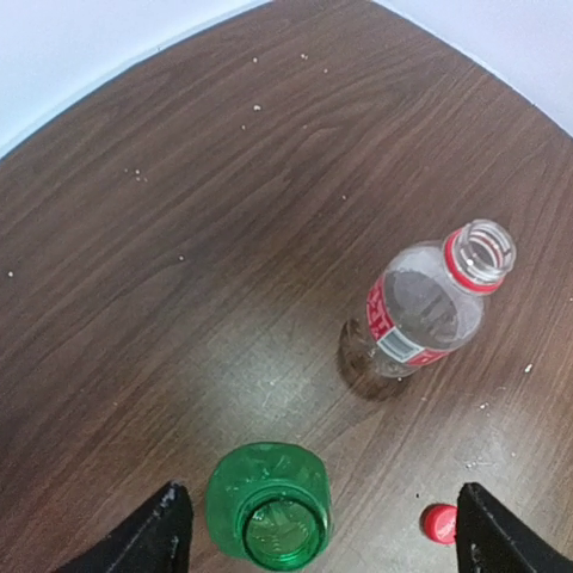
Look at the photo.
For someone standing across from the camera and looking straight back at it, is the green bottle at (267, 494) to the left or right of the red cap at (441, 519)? Right.
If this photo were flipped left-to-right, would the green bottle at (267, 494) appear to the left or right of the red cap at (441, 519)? Right.
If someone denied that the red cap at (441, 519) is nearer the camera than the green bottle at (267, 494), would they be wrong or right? Right.
